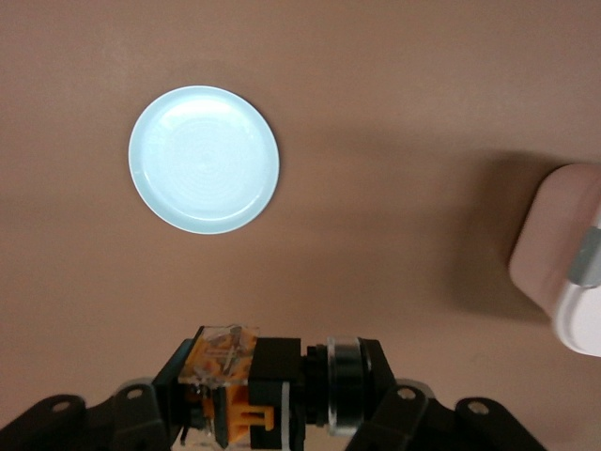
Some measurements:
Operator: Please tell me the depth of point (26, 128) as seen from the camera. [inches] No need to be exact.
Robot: About 17 in
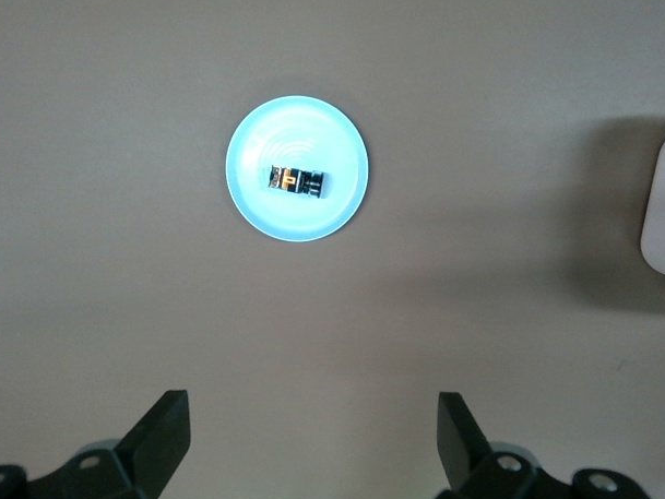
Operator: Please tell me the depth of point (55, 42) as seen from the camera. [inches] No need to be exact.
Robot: About 22 in
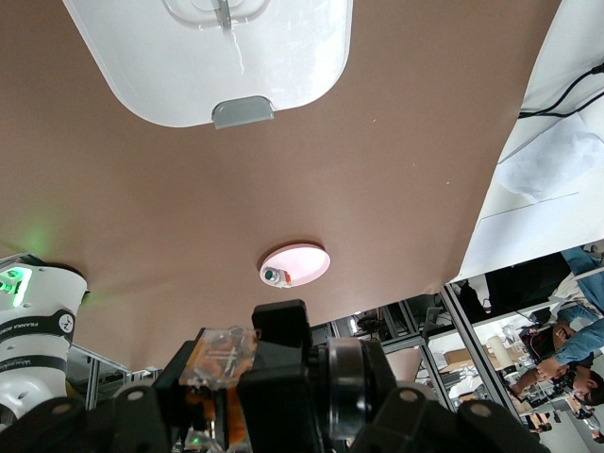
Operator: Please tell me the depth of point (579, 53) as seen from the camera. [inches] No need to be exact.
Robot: About 25 in
